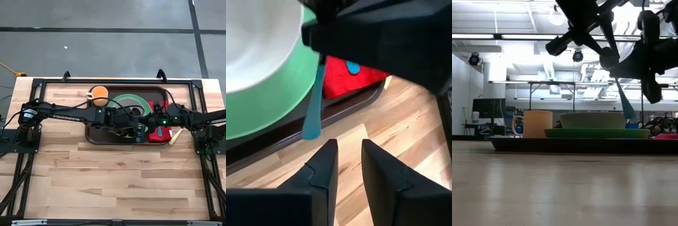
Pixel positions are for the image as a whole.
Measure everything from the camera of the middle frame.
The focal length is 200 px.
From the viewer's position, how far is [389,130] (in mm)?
367

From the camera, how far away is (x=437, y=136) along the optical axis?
1.471ft

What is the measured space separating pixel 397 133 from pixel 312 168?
0.328 metres

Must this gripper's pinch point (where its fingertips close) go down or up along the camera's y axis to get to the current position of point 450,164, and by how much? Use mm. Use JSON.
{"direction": "down", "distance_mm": 101}

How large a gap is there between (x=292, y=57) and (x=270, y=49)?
0.043 m

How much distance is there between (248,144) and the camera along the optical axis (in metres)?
0.231

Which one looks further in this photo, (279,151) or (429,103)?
(429,103)

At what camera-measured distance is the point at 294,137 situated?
0.808ft

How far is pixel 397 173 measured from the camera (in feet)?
0.228

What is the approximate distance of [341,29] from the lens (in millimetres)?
109

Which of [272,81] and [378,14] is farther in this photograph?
[272,81]

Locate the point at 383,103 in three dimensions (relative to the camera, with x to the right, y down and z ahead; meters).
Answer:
(0.077, -0.017, 0.358)

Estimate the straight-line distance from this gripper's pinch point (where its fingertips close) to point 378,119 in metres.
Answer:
0.250

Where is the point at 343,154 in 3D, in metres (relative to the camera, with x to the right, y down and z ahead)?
(0.007, 0.064, 0.312)

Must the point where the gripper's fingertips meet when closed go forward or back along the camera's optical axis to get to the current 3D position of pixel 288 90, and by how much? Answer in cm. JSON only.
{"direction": "forward", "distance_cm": 12.6}

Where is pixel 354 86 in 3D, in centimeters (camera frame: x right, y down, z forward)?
(2.3, -3.9, 29.7)

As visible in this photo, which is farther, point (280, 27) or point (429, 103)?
point (429, 103)

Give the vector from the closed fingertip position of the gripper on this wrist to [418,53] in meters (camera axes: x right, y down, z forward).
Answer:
(0.039, -0.055, 0.010)

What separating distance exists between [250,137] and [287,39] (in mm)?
119

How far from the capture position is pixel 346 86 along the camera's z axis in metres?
0.288

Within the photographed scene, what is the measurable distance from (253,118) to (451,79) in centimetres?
18.3

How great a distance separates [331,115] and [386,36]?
175 mm

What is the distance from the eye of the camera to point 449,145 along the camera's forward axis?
0.467 m

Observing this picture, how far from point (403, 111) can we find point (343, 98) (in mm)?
146

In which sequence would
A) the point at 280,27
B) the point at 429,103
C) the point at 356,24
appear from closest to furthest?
the point at 356,24
the point at 280,27
the point at 429,103

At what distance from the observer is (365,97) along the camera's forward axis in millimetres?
308

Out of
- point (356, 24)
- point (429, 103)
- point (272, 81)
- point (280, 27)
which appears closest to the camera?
point (356, 24)
